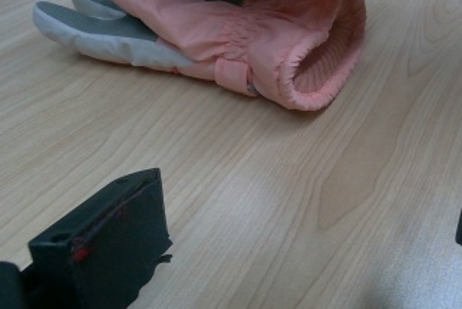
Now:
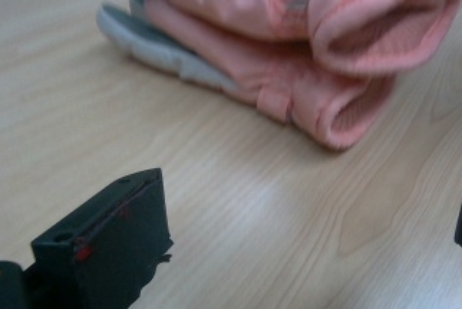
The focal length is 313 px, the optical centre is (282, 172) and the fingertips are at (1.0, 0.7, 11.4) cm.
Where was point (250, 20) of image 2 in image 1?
out of view
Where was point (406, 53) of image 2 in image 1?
out of view
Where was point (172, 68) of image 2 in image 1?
[122, 56]
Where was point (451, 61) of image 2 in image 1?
[423, 11]
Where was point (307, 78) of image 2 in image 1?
[263, 36]
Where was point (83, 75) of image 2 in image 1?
[31, 82]
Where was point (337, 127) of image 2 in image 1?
[304, 86]
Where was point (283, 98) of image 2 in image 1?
[241, 65]
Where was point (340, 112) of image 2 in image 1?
[302, 66]
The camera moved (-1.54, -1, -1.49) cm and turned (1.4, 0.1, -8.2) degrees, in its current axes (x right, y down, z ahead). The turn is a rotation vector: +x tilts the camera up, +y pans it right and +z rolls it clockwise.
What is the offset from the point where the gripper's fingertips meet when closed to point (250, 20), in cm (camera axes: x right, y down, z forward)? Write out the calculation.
Match in image 1: out of view, so can't triangulate
Estimated depth ≈ 17.4 cm
Right of the camera = (x - centre x) * depth / focal length = (250 - 282) * 17.4 / 313 = -1.8 cm
Down from the camera = (y - centre y) * depth / focal length = (20 - 172) * 17.4 / 313 = -8.4 cm
Offset = (right, down, depth) - fingertips = (-1.8, -8.4, 17.4) - (1.0, 0.7, 11.4) = (-2.8, -9.1, 6.0) cm
If I closed now, would that point be between the fingertips? no
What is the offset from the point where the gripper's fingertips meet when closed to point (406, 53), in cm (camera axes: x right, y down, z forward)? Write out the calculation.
Match in image 1: out of view, so can't triangulate
Estimated depth ≈ 16.1 cm
Right of the camera = (x - centre x) * depth / focal length = (406 - 282) * 16.1 / 313 = 6.4 cm
Down from the camera = (y - centre y) * depth / focal length = (53 - 172) * 16.1 / 313 = -6.1 cm
Offset = (right, down, depth) - fingertips = (6.4, -6.1, 16.1) - (1.0, 0.7, 11.4) = (5.4, -6.8, 4.7) cm
If I closed now, would that point be between the fingertips? no
